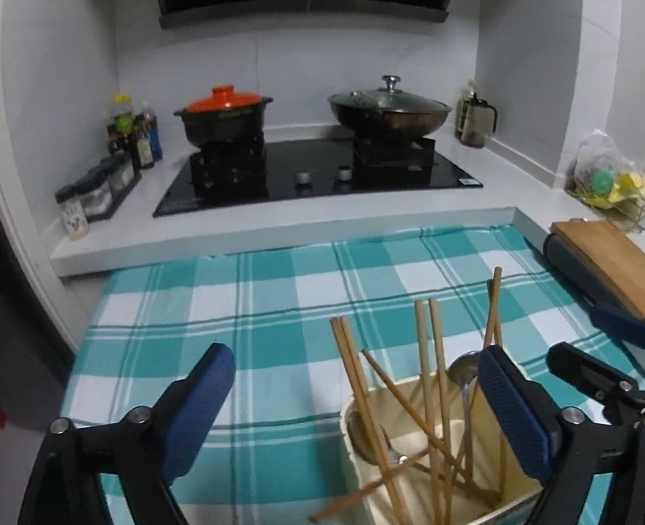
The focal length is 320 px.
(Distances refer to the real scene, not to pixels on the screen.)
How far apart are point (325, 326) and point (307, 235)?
0.649 feet

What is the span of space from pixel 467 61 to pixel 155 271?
117.6 cm

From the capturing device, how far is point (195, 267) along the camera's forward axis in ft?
1.801

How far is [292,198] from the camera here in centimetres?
63.8

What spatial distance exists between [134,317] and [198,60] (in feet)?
2.659

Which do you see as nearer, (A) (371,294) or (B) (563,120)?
(A) (371,294)

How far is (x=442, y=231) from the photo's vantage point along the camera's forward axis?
61.8 cm

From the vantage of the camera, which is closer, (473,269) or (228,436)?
(228,436)

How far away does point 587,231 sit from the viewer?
19.08 inches

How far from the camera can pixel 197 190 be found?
0.683 meters

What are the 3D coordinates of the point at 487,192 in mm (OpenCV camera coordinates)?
(382, -165, 668)

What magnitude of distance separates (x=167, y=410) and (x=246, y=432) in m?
0.286

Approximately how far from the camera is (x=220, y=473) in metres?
0.275

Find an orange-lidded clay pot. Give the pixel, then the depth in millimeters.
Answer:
(224, 115), 641 millimeters

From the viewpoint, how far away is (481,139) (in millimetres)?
961

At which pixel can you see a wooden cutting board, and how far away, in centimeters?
(622,269), 38.6 centimeters

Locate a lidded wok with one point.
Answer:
(388,112)

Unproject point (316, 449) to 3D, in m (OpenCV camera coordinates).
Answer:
(-0.011, 0.198, 0.301)

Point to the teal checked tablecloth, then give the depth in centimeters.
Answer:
(263,331), 43.7 centimeters

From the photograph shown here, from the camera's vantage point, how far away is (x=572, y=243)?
45.9 cm

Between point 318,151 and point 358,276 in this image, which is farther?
point 318,151

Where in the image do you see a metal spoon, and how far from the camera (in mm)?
(464, 367), 219 mm

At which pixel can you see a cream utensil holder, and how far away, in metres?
(480, 509), 0.219 metres
